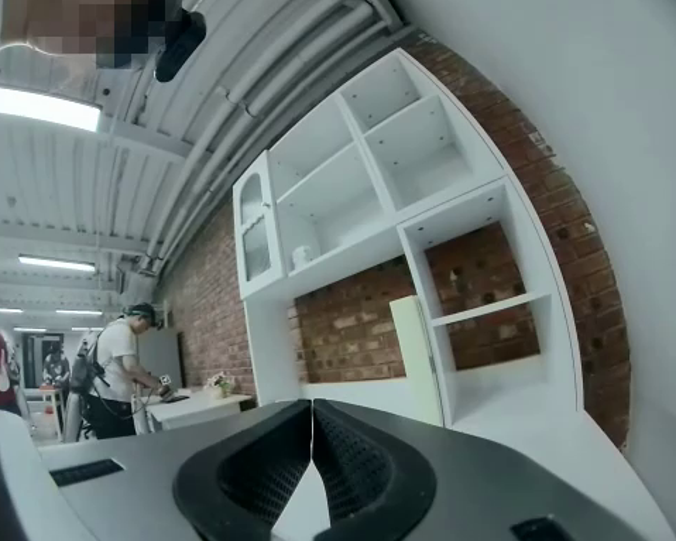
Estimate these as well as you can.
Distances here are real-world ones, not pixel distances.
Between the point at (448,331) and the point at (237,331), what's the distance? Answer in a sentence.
I'd say 1301 mm.

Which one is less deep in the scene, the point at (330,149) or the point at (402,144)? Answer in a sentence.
The point at (402,144) is nearer the lens.

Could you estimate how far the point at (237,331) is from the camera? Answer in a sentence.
I'd estimate 1359 mm.

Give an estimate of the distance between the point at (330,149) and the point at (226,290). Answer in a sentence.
They're about 1229 mm apart.

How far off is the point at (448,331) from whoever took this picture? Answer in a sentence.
It's roughly 671 mm from the lens.

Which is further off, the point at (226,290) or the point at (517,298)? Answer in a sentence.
That would be the point at (226,290).

